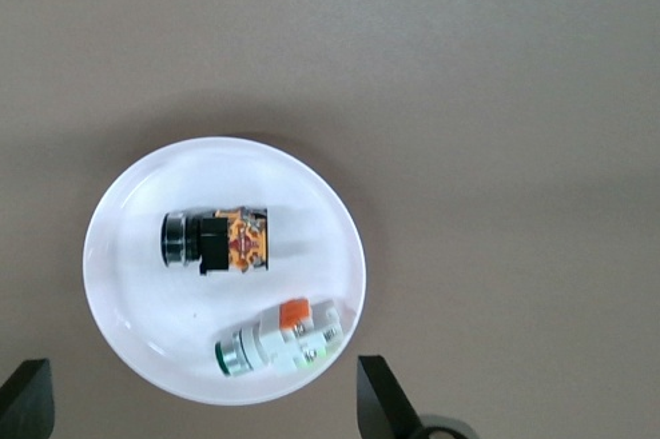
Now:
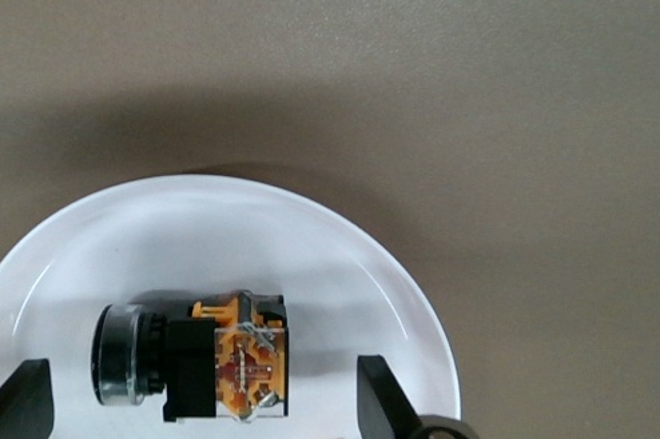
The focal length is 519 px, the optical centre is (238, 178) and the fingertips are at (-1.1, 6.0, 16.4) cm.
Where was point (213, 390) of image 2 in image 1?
[226, 254]
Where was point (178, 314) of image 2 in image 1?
[207, 215]
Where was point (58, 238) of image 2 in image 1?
[138, 176]
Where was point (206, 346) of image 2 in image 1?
[222, 229]
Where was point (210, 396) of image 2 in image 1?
[225, 257]
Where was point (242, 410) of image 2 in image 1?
[243, 267]
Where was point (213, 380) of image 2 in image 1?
[226, 249]
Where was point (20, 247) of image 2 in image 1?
[116, 183]
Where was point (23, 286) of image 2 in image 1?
[118, 206]
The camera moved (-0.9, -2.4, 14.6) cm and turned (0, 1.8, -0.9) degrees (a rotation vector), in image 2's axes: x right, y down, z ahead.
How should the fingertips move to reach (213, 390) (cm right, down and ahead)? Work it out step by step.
In image 1: (226, 254)
Lens distortion: small
With the camera's turn undone = (226, 254) rotated by (0, -1.8, 0.9) degrees = (208, 254)
Disparity in y = 254 - 390 = -136 px
Pixels from centre = 254 - 178 = 76 px
Depth = (focal length * move down - pixels from centre * move ahead) / disparity = (519 * (-2.4) - 76 * 14.6) / (-136) = (-1245.6 - 1109.6) / (-136) = -2355.2 / (-136) = 17.3 cm
Right of the camera = (x - centre x) * depth / focal length = (213 - 238) * 17.3 / 519 = -0.8 cm
Down from the camera = (y - centre y) * depth / focal length = (390 - 178) * 17.3 / 519 = 7.1 cm
Offset = (right, down, depth) - fingertips = (-0.8, 7.1, 17.3) - (-1.1, 6.0, 16.4) = (0.3, 1.1, 0.9) cm
Between the fingers? maybe
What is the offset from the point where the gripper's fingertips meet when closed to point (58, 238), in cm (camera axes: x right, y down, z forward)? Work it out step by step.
In image 1: (138, 176)
Lens distortion: small
With the camera's turn undone = (138, 176) rotated by (0, -1.8, 0.9) degrees = (121, 174)
Disparity in y = 174 - 238 = -64 px
Pixels from centre = 174 - 178 = -4 px
Depth = (focal length * move down - pixels from centre * move ahead) / disparity = (519 * (-2.4) - (-4) * 14.6) / (-64) = (-1245.6 - (-58.4)) / (-64) = -1187.2 / (-64) = 18.6 cm
Right of the camera = (x - centre x) * depth / focal length = (58 - 238) * 18.6 / 519 = -6.5 cm
Down from the camera = (y - centre y) * depth / focal length = (238 - 178) * 18.6 / 519 = 2.2 cm
Offset = (right, down, depth) - fingertips = (-6.5, 2.2, 18.6) - (-1.1, 6.0, 16.4) = (-5.4, -3.8, 2.2) cm
Between the fingers? no
